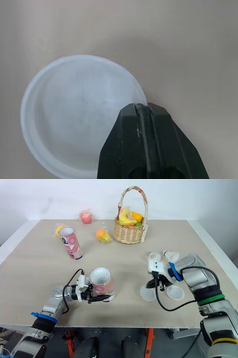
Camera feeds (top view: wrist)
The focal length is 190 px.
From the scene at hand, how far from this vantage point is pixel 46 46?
0.11 metres

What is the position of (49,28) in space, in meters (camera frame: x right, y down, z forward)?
(-0.042, -0.036, 0.113)

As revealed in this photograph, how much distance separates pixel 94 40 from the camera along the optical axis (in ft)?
0.36

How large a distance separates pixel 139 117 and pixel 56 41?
0.231ft

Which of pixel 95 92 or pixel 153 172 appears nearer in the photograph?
pixel 153 172

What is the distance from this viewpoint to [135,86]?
10.0cm

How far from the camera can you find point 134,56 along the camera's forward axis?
10.6cm

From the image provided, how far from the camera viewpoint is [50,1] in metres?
0.11

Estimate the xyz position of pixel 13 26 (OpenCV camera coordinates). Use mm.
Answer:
(-64, -38, 115)

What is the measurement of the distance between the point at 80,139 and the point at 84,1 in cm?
7.9

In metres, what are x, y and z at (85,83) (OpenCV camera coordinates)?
(-0.018, -0.004, 0.102)

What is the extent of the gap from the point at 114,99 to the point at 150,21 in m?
0.05

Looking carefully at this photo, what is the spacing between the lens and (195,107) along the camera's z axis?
10.1 cm

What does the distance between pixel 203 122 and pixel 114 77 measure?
0.05 meters

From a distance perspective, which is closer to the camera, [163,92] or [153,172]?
[153,172]

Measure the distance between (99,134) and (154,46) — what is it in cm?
5.8

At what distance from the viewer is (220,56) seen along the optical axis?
4.01 inches

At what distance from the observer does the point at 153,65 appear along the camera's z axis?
0.344 ft

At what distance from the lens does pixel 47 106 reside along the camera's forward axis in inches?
3.84

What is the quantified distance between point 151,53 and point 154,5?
28 mm

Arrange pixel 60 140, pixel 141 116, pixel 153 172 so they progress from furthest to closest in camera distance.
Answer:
1. pixel 60 140
2. pixel 141 116
3. pixel 153 172

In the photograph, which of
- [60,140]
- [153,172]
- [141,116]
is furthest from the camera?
[60,140]
